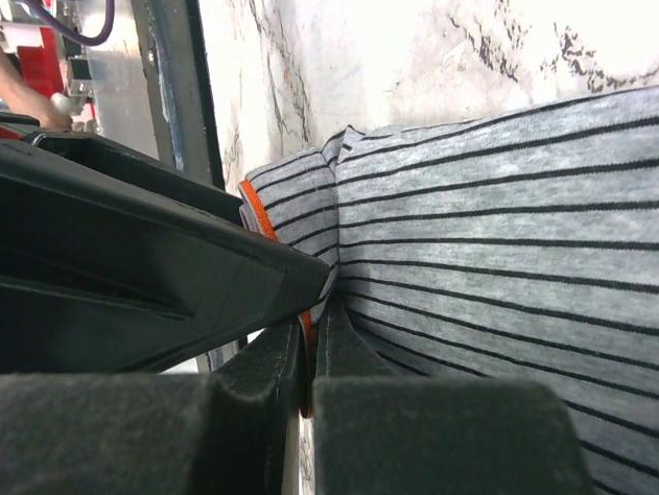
1. Compute the depth of point x=587, y=378 in camera coordinates. In cm, please.
Around 7.8 cm.
2. Estimate depth: point x=46, y=143. In cm, please.
Around 11.0 cm.
3. Looking at this photo, what's the depth of point x=641, y=256? In cm, please.
Around 6.8 cm.
